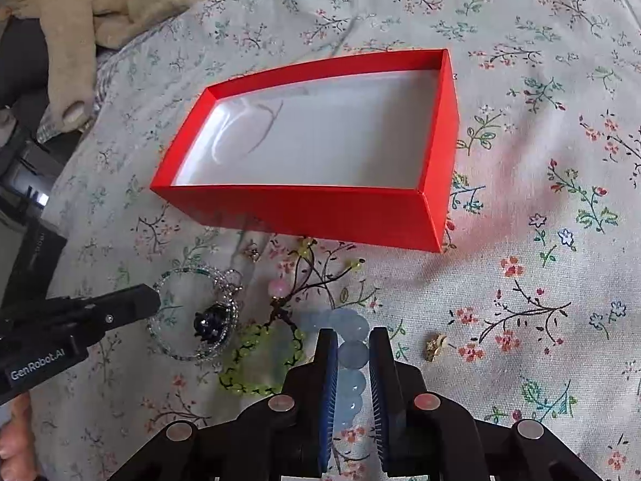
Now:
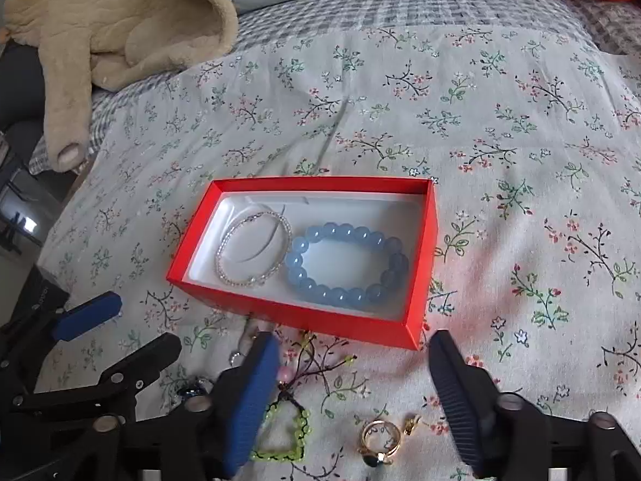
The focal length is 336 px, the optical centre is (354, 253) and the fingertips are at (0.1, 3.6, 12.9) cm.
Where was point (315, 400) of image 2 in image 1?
[316, 319]
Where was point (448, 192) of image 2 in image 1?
[469, 89]
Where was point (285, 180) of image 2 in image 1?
[283, 72]
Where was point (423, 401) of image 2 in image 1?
[449, 316]
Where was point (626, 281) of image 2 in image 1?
out of view
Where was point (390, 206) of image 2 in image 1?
[400, 85]
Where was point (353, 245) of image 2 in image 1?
[358, 127]
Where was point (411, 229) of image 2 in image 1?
[425, 105]
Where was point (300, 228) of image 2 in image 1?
[300, 119]
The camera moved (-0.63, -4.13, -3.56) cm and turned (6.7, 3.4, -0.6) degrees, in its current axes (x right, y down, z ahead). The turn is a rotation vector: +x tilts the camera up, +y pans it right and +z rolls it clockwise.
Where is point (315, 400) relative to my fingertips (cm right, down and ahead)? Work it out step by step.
In image 1: (316, 319)
Lens distortion: too large to triangulate
Depth by eye ≈ 19.9 cm
Right of the camera ≈ -2.5 cm
Down from the camera ≈ 9.4 cm
Offset = (right, down, depth) - fingertips = (-2.5, 9.4, 19.9) - (0.1, 3.6, 12.9) = (-2.6, 5.8, 7.0) cm
If I closed now, would that point be between the fingertips? no
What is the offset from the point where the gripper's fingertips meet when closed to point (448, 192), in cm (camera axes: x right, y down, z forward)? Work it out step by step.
In image 1: (469, 89)
Lens distortion: too large to triangulate
Depth by eye ≈ 25.4 cm
Right of the camera ≈ 7.4 cm
Down from the camera ≈ -4.7 cm
Offset = (right, down, depth) - fingertips = (7.4, -4.7, 25.4) - (0.1, 3.6, 12.9) = (7.3, -8.3, 12.5) cm
If I closed now, would that point be between the fingertips? no
